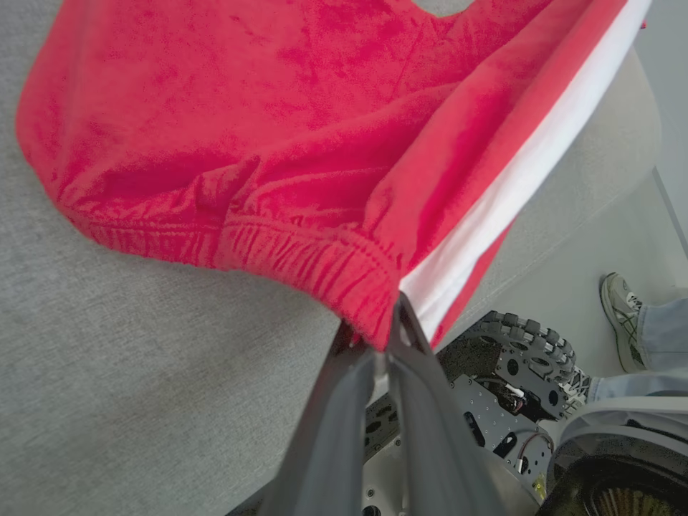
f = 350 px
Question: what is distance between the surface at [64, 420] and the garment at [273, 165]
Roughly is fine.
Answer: 14 centimetres

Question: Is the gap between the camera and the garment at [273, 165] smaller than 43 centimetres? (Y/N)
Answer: Y

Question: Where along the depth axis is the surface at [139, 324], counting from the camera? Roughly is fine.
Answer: 16 centimetres

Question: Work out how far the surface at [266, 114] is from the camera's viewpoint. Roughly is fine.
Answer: 21 centimetres

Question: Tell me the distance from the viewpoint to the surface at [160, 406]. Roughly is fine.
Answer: 16 centimetres

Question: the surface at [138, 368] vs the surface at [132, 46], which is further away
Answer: the surface at [132, 46]

